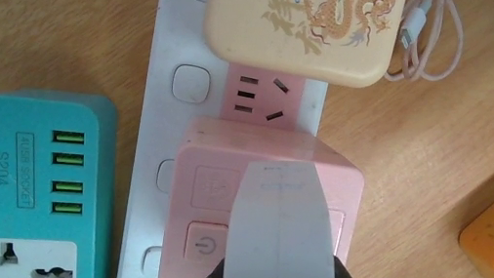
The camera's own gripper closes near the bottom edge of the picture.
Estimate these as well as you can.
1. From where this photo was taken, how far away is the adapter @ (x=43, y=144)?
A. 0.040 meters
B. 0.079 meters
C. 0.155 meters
C
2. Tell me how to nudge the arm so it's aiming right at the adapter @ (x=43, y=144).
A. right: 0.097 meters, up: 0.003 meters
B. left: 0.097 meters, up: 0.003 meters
B
